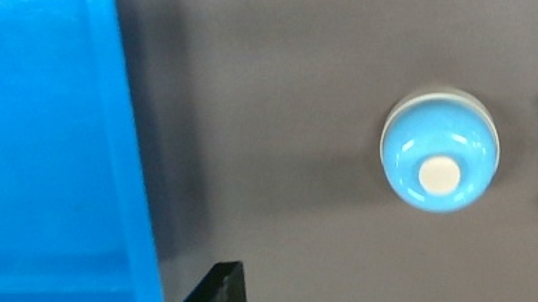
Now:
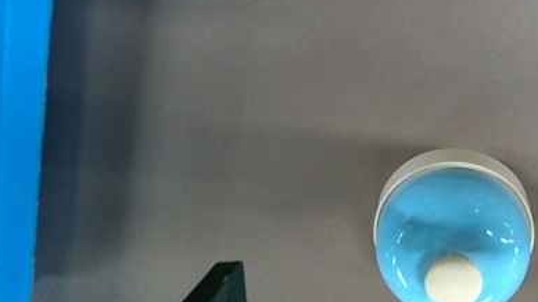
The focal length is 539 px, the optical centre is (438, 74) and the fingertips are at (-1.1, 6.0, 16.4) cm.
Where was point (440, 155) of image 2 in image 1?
[418, 96]
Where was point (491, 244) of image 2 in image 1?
[463, 144]
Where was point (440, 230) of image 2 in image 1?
[424, 143]
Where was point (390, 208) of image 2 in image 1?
[388, 138]
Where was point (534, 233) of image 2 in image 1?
[497, 133]
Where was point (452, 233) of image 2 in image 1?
[433, 143]
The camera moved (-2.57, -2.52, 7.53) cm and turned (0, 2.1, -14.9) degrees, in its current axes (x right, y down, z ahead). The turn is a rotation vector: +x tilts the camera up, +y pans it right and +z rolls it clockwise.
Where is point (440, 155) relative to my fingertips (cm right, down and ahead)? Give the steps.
Match in image 1: (418, 96)
Lens distortion: small
With the camera's turn undone = (418, 96) rotated by (0, -2.1, 14.9) degrees = (393, 88)
Parallax in y = 88 - 155 = -67 px
Pixels from centre = 88 - 74 = 14 px
Depth = (focal length × move down - pixels from centre × move ahead) / parallax = (539 × (-2.52) - 14 × 7.53) / (-67) = (-1358.28 - 105.42) / (-67) = -1463.7 / (-67) = 21.8 cm
Right of the camera = (x - centre x) × depth / focal length = (440 - 438) × 21.8 / 539 = 0.1 cm
Down from the camera = (y - centre y) × depth / focal length = (155 - 74) × 21.8 / 539 = 3.3 cm
Offset = (right, down, depth) - fingertips = (0.1, 3.3, 21.8) - (-1.1, 6.0, 16.4) = (1.2, -2.7, 5.4) cm
Would closing now pinch that exact spot? no
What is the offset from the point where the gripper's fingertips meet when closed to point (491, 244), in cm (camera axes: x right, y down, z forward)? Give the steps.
Match in image 1: (463, 144)
Lens distortion: small
With the camera's turn undone = (463, 144) rotated by (0, -2.1, 14.9) degrees = (425, 145)
Parallax in y = 145 - 244 = -99 px
Pixels from centre = 145 - 74 = 71 px
Depth = (focal length × move down - pixels from centre × move ahead) / parallax = (539 × (-2.52) - 71 × 7.53) / (-99) = (-1358.28 - 534.63) / (-99) = -1892.91 / (-99) = 19.1 cm
Right of the camera = (x - centre x) × depth / focal length = (491 - 438) × 19.1 / 539 = 1.9 cm
Down from the camera = (y - centre y) × depth / focal length = (244 - 74) × 19.1 / 539 = 6.0 cm
Offset = (right, down, depth) - fingertips = (1.9, 6.0, 19.1) - (-1.1, 6.0, 16.4) = (3.0, 0.0, 2.7) cm
Would closing now pinch that exact spot? no
